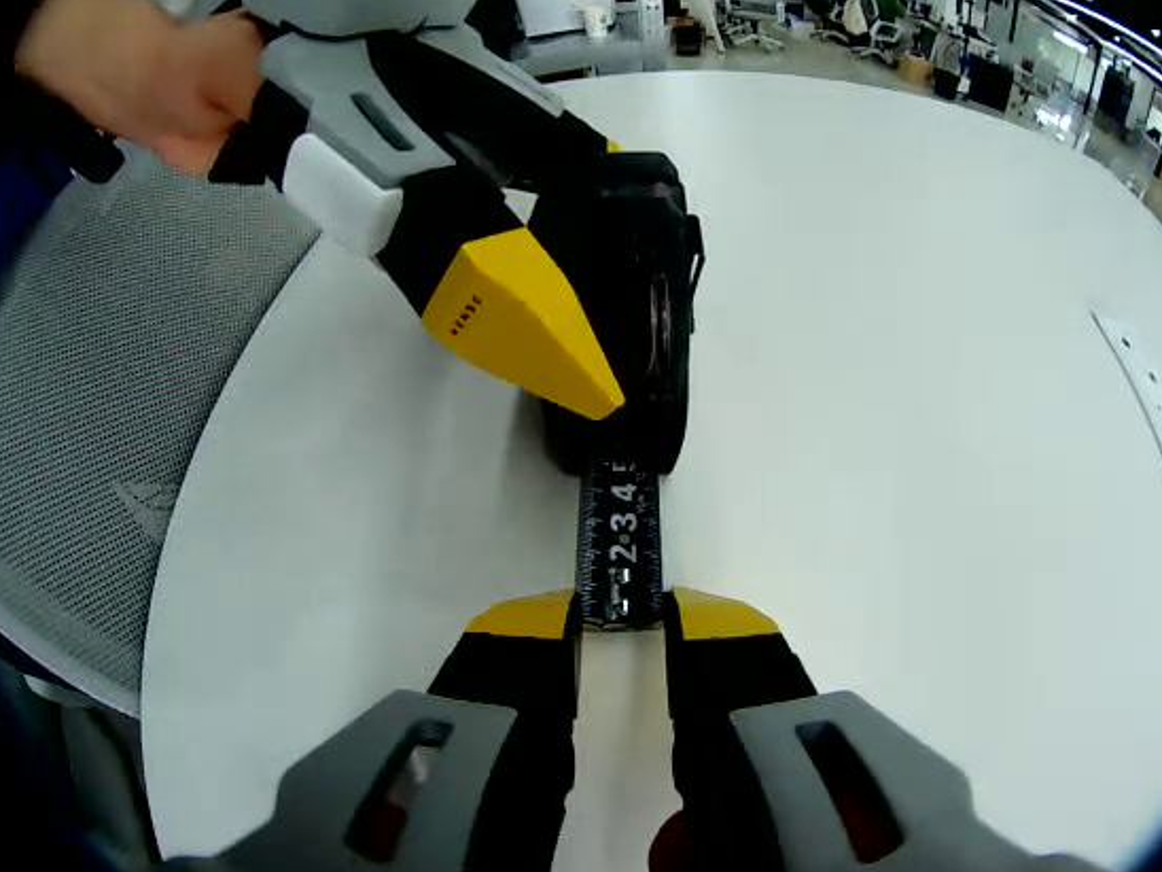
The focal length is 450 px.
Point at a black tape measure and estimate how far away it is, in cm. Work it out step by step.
Position in the image: (618, 512)
Edge pixels: (577, 543), (660, 543)
Size in pixels = 660 - 577 = 83 px
True size ≈ 2.3 cm
Distance from the camera = focal length * true size / size in pixels = 450 * 2.3 / 83 = 12.5 cm
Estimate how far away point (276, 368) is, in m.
0.209
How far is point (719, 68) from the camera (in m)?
3.029
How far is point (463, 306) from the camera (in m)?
0.090
